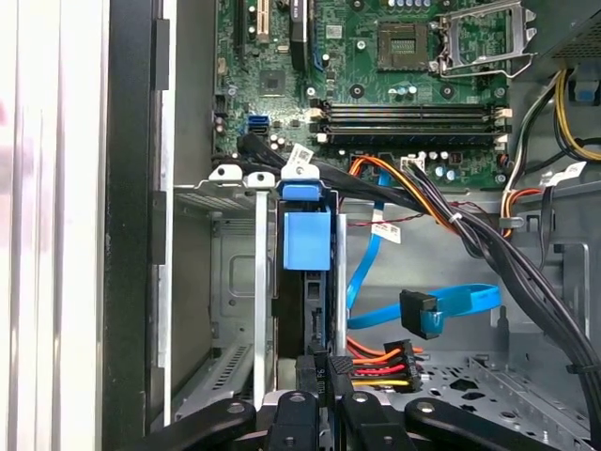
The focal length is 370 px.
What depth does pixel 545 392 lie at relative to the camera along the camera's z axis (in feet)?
0.844

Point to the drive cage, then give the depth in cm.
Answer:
(258,283), 17.3 cm

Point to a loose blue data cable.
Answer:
(442,305)

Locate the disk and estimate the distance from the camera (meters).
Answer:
(305, 315), 0.173 meters

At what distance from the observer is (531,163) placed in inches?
12.35

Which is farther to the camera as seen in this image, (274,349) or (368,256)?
(368,256)

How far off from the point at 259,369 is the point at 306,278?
48mm

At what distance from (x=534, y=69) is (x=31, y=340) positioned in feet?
1.609

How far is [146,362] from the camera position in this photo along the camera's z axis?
156 millimetres

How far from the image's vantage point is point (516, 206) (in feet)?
0.934

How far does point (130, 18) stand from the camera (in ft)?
0.515

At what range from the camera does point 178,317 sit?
0.230 metres

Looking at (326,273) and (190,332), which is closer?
(326,273)

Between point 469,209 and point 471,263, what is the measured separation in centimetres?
4.9

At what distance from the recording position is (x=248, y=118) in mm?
307

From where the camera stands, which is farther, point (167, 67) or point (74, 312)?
point (74, 312)

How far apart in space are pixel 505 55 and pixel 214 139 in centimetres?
24.1

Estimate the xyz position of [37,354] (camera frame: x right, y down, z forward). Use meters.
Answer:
(-0.237, 0.113, 0.334)

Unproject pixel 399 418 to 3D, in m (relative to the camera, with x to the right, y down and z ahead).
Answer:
(0.029, 0.054, 0.105)

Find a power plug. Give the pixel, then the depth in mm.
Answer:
(408, 365), 176 mm

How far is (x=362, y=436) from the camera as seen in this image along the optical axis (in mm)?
89
